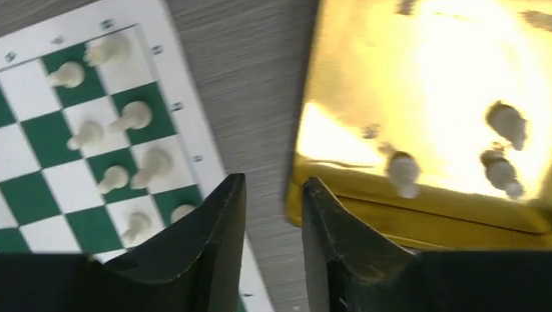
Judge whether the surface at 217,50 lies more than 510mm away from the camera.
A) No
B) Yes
A
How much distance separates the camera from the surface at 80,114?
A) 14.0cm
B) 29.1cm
B
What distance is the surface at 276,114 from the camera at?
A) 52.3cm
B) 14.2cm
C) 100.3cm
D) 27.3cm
D
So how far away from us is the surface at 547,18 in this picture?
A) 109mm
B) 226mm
B
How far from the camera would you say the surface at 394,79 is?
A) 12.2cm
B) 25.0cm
B
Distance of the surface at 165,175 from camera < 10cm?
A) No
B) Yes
A
